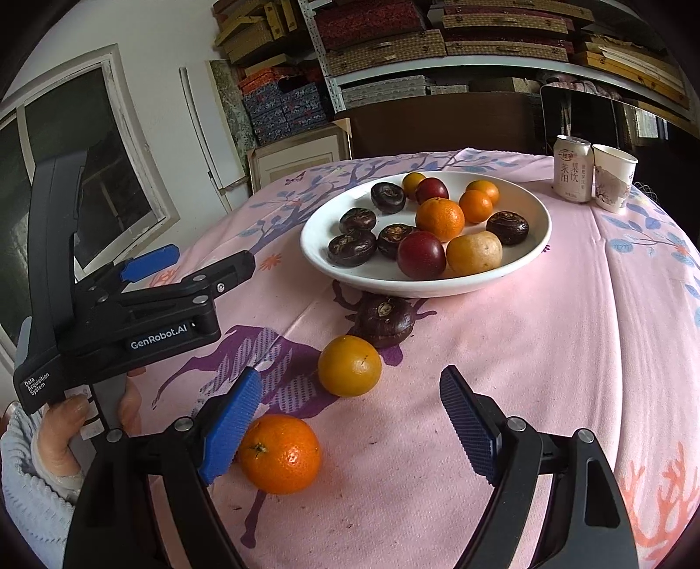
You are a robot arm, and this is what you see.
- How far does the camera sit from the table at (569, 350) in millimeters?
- approximately 132 millimeters
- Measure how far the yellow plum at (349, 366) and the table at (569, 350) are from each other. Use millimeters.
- approximately 145 millimeters
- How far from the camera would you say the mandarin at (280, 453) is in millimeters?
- approximately 106 millimeters
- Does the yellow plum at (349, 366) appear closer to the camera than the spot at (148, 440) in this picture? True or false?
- false
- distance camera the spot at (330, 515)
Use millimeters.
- approximately 104 millimeters
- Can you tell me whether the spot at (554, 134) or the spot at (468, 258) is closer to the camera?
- the spot at (468, 258)
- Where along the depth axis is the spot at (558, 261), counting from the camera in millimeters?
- approximately 193 millimeters
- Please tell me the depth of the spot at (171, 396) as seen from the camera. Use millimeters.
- approximately 190 millimeters
